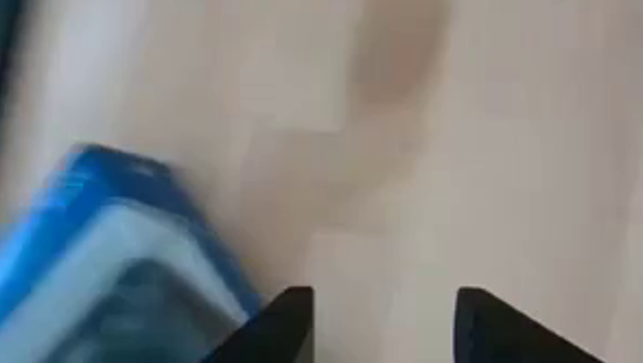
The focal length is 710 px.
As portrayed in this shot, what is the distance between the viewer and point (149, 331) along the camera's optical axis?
1.064 feet

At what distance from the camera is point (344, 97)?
14.04 inches

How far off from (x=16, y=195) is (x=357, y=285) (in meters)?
0.242

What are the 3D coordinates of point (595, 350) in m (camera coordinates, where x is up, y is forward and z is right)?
(-0.069, 0.285, 0.111)

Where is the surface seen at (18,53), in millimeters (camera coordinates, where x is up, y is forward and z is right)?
(84, 468, -200)

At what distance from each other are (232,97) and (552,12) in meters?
0.169

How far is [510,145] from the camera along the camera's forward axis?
12.40 inches

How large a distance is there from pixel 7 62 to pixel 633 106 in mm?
377

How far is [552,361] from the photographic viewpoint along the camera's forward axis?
0.079 m

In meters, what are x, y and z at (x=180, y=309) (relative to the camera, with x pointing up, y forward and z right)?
(-0.059, 0.321, -0.064)

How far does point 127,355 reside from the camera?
32.7cm

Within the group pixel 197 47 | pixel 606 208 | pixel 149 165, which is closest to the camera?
pixel 606 208

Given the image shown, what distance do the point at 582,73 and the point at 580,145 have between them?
3.2 cm

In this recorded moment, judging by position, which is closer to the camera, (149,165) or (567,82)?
(567,82)

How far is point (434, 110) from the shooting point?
0.334 meters

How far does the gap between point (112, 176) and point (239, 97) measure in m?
0.085

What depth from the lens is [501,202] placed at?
31.2cm

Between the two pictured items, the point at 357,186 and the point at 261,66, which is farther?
the point at 261,66

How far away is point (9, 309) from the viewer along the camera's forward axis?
13.59 inches

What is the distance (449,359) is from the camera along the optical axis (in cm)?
31.0

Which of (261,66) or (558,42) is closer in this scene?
(558,42)

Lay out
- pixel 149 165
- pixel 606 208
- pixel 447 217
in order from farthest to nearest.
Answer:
pixel 149 165 > pixel 447 217 > pixel 606 208

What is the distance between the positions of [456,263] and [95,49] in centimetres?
26.3
